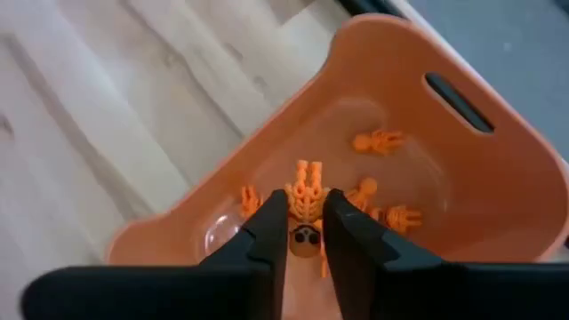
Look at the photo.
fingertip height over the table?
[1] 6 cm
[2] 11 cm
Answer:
2
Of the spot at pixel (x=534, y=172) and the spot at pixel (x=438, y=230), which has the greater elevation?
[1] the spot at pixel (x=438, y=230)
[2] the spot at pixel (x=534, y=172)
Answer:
2
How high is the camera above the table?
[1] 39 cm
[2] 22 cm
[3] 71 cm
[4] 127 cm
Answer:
2
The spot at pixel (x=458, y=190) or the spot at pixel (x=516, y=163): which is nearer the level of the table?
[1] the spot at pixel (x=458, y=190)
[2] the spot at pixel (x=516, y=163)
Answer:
1
